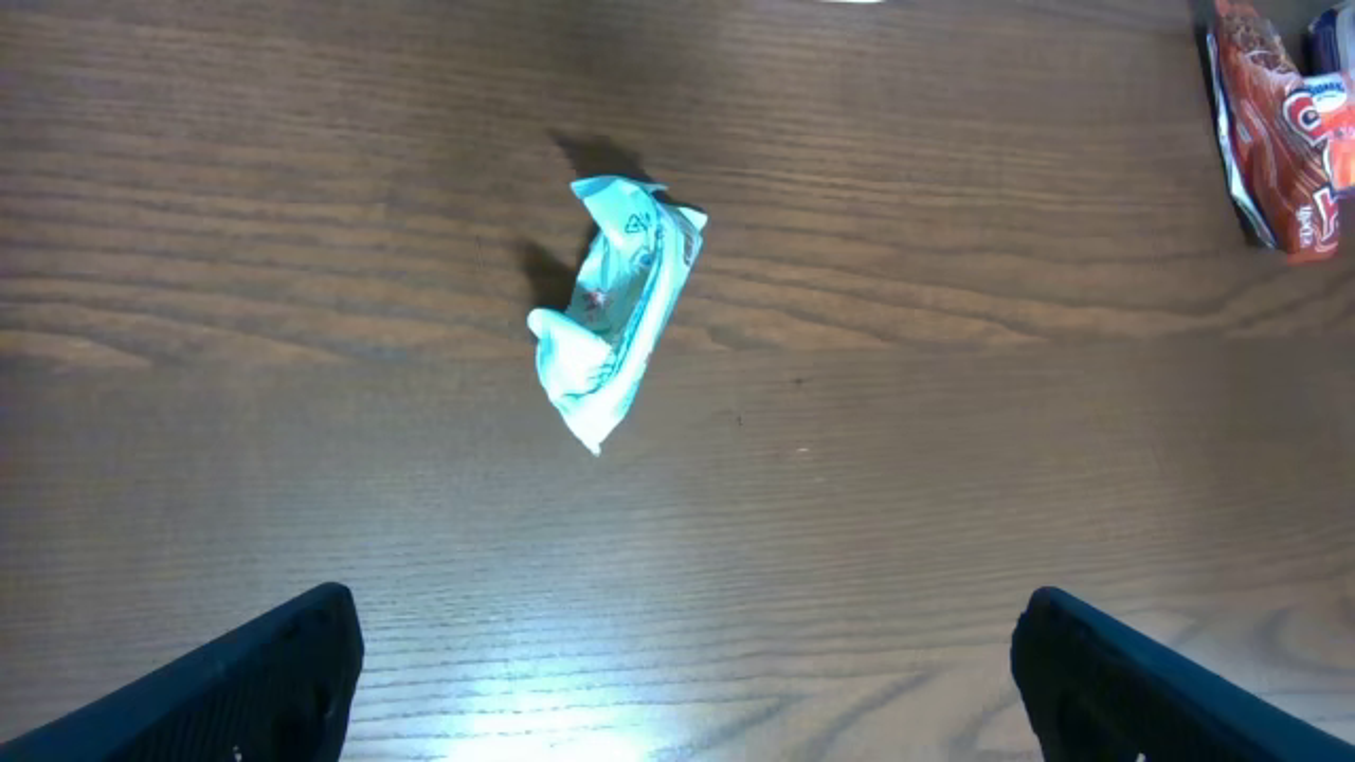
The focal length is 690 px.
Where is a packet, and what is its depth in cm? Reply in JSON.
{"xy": [595, 339], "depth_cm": 28.1}
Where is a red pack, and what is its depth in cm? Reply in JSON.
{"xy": [1273, 140], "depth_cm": 41.5}
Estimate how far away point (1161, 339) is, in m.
0.427
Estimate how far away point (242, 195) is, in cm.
29.1
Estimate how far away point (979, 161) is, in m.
0.392
